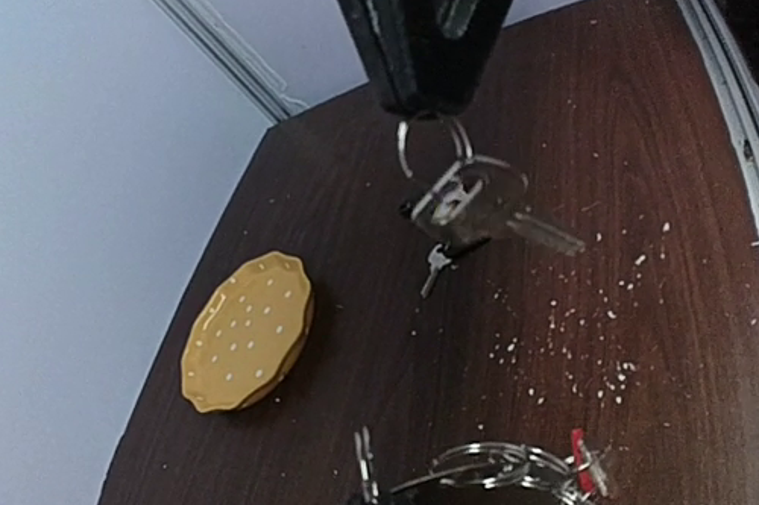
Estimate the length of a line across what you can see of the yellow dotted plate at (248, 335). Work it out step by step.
True size ≈ 19.2 cm
Opposite edges: (198, 410), (300, 261)
Size in pixels = √((300 − 198)² + (410 − 261)²) = 181 px
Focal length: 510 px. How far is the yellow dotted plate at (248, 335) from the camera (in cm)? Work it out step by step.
Distance from the camera = focal length × true size ÷ size in pixels = 510 × 19.2 ÷ 181 = 54.1 cm
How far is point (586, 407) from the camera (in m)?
0.292
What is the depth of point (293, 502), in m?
0.380
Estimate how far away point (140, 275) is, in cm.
67.3
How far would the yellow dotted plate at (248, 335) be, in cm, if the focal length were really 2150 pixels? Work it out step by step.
Distance from the camera = focal length × true size ÷ size in pixels = 2150 × 19.2 ÷ 181 = 228.1 cm
